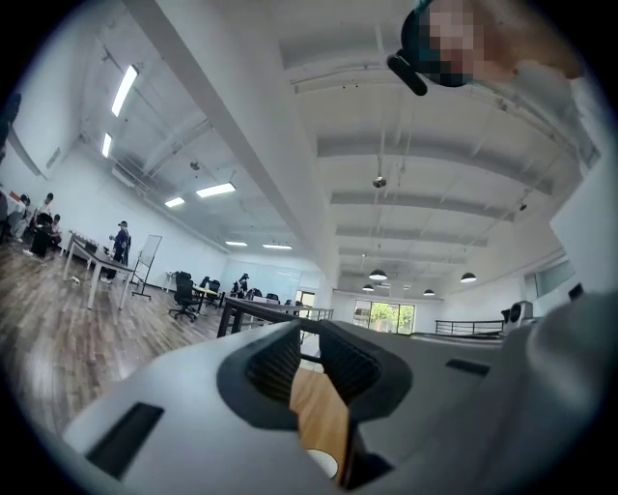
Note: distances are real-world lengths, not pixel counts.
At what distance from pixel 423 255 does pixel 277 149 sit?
589.6 cm

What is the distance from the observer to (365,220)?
399.4cm

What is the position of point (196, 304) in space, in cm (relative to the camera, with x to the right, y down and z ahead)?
(-260.6, 132.3, 279.5)

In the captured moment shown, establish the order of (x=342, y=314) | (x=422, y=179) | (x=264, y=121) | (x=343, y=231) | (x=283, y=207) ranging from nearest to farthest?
1. (x=264, y=121)
2. (x=283, y=207)
3. (x=422, y=179)
4. (x=343, y=231)
5. (x=342, y=314)

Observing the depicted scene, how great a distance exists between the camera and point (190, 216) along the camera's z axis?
4872 mm

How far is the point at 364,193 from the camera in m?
3.174

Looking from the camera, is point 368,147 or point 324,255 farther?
point 324,255

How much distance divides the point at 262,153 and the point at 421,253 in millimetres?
6007

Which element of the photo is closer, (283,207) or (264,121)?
(264,121)

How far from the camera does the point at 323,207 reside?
121.65 inches

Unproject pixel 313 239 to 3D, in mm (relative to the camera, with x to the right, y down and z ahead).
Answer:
(92, -152, 2734)

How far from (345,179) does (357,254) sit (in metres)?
3.279

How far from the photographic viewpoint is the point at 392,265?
560.1 cm

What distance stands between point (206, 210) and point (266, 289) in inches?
148.50

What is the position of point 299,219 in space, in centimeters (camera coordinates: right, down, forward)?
(-12.3, -39.0, 205.5)

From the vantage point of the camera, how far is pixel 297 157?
1739mm

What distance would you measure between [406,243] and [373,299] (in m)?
2.578

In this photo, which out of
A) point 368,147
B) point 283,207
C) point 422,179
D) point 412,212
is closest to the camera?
point 283,207

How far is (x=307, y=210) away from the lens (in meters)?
2.292

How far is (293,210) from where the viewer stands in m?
1.826

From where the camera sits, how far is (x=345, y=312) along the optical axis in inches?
218.22

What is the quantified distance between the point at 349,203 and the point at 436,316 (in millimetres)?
6186

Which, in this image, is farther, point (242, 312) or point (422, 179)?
point (422, 179)
